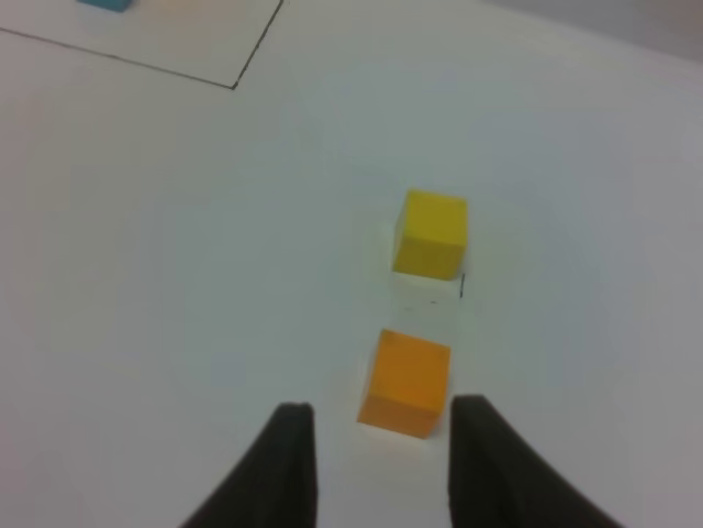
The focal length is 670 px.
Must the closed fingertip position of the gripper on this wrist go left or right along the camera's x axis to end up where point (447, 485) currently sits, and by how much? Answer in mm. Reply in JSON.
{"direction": "right", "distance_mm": 48}

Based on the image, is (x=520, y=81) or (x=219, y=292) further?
(x=520, y=81)

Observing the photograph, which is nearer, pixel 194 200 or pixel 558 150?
pixel 194 200

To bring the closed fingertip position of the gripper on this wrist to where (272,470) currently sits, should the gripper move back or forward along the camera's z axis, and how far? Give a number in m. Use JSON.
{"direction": "back", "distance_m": 0.028}

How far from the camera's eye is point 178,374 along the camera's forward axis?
1.232 ft

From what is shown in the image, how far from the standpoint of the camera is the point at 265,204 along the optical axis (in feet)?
1.518

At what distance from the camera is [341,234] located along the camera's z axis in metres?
0.458

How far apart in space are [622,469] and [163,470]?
0.255m

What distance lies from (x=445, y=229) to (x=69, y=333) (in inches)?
9.04

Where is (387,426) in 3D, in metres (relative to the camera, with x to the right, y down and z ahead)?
(0.018, 0.090, 0.373)

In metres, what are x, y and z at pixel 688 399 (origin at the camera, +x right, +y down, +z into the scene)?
(0.210, 0.085, 0.425)

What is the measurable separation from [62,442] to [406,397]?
177mm

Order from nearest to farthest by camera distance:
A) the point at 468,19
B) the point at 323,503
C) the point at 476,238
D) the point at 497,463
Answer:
1. the point at 497,463
2. the point at 323,503
3. the point at 476,238
4. the point at 468,19

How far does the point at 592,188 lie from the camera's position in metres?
0.530

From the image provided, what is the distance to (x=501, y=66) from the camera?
61.0 cm

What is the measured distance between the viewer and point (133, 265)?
41.4cm

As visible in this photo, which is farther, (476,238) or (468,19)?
(468,19)

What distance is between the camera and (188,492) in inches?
13.32

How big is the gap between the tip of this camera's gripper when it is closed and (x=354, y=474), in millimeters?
252

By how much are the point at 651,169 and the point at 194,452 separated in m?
0.426

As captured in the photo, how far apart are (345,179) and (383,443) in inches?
7.95

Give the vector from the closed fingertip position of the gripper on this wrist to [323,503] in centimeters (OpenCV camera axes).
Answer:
(-1.8, 9.3, 22.6)

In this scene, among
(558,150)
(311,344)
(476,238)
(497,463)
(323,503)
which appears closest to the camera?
(497,463)

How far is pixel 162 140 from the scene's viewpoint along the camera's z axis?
0.482 metres

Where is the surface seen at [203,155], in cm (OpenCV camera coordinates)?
(-10.8, -7.8, 48.1)

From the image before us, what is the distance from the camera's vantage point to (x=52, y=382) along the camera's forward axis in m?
0.361

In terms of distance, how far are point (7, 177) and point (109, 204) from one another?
0.067 meters
